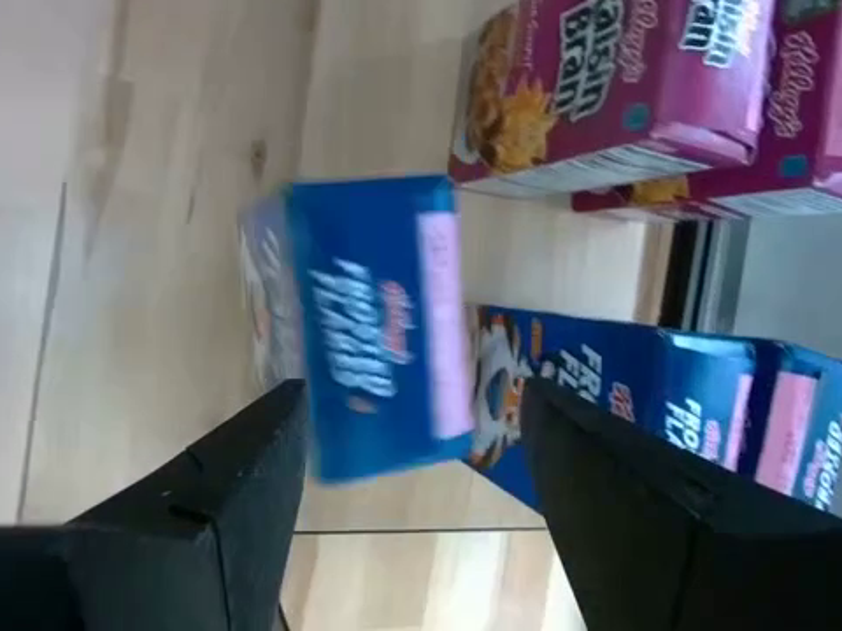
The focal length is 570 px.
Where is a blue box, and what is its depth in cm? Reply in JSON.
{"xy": [369, 325], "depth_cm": 13.1}
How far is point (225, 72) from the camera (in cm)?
27.6
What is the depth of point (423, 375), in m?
0.136
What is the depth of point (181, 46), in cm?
26.8
